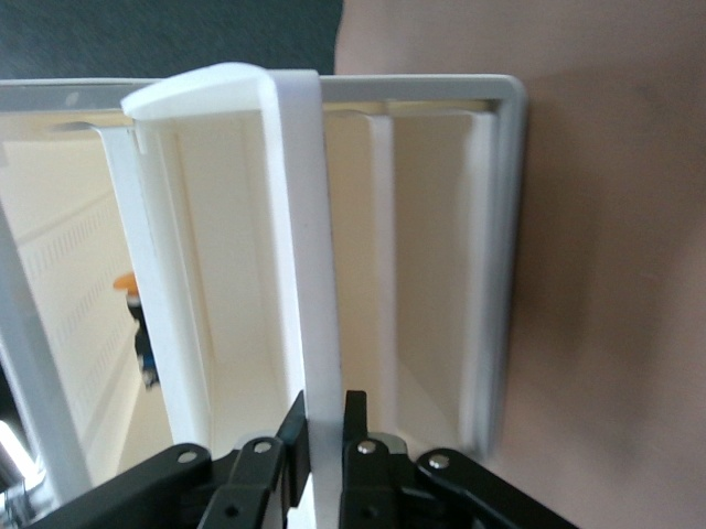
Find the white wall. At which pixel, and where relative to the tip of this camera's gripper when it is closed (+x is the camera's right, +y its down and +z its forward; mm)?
[310,277], offset (-3, -60, -40)

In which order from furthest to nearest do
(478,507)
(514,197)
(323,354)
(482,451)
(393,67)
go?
(393,67)
(482,451)
(514,197)
(323,354)
(478,507)

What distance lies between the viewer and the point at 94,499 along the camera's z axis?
97 millimetres

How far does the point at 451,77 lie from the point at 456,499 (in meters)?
0.211

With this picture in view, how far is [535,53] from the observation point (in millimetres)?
244

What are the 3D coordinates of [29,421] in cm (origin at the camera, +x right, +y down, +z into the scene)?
(-17.1, 7.9, 22.1)

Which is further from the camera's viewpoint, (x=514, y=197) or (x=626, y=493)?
(x=514, y=197)

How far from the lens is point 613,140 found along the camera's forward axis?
0.201 meters

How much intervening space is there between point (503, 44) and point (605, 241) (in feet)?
0.473

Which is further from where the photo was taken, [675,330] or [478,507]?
[675,330]

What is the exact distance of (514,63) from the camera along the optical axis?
0.261 m

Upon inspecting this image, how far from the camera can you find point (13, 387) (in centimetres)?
21.7

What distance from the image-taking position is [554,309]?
25.4 centimetres

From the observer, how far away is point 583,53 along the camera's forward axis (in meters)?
0.212

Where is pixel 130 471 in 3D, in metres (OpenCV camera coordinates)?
(-0.057, 0.051, 0.108)

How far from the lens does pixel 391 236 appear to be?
261 millimetres

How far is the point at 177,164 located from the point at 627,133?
10.02 inches

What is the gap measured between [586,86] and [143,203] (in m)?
0.229
